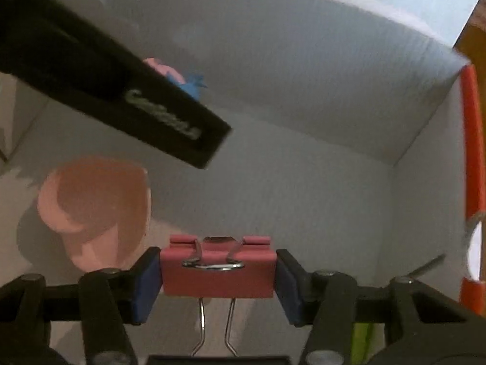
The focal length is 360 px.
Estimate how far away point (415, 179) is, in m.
0.194
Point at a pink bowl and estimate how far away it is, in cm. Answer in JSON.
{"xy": [94, 201], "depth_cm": 21.4}
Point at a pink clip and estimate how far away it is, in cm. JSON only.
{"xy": [220, 266], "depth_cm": 12.0}
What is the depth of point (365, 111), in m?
0.217
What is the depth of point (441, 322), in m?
0.069
